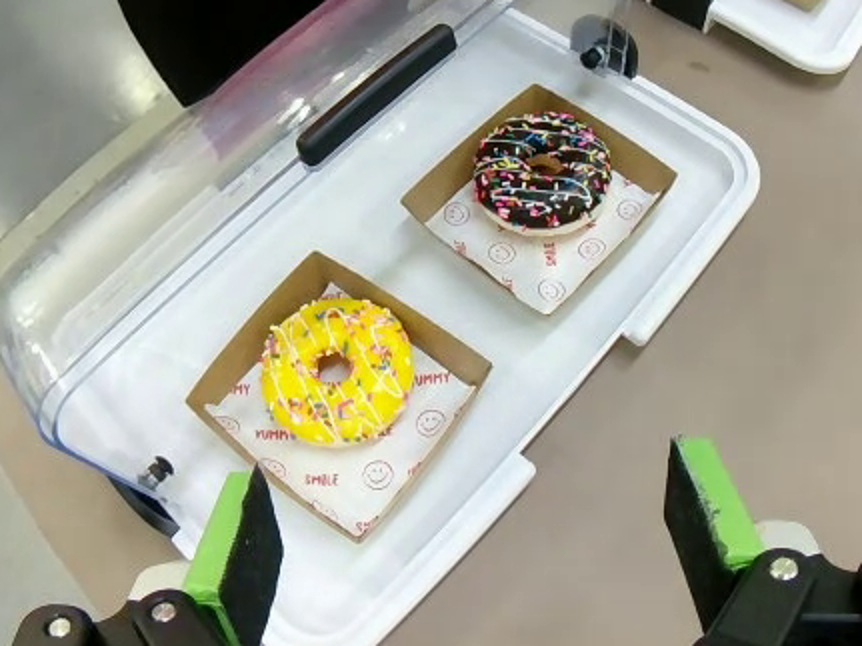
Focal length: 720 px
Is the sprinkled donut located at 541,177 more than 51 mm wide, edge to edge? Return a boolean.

true

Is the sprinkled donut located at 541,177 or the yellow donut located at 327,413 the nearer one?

Going with the yellow donut.

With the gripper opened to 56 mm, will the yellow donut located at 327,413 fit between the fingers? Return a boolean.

false

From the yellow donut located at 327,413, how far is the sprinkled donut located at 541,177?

Roughly 20.3 cm.

